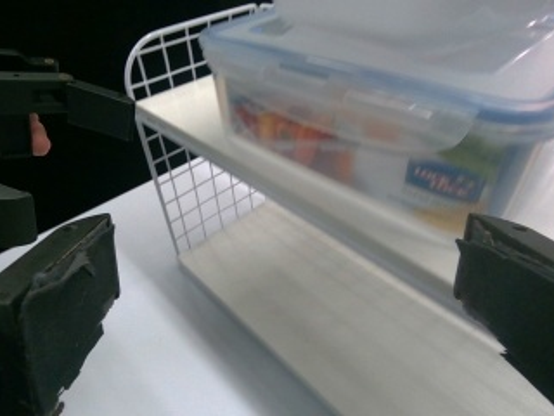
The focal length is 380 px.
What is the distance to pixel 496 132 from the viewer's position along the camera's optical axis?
129 millimetres

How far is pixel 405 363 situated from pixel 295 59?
0.267 metres

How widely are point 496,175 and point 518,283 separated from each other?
0.079 meters

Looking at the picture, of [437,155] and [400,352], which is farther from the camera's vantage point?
[400,352]

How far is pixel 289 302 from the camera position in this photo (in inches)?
14.86

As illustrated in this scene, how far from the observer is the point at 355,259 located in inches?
16.40

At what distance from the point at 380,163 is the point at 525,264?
10.3cm

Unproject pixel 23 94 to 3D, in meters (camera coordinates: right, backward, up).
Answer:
(-0.128, -0.181, 0.057)

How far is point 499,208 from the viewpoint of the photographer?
0.507 ft

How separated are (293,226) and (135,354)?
224 mm

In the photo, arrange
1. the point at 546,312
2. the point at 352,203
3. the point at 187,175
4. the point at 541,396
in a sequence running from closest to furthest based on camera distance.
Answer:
the point at 546,312
the point at 352,203
the point at 541,396
the point at 187,175

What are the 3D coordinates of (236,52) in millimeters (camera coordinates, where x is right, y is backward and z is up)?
(-22, -203, 84)

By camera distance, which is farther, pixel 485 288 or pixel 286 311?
pixel 286 311

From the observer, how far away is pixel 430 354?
1.078 ft

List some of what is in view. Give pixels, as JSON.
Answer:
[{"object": "rack", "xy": [191, 189]}]

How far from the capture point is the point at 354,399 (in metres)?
0.302

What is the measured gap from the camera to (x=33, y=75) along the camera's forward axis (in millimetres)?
186

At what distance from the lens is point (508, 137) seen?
12.9 centimetres
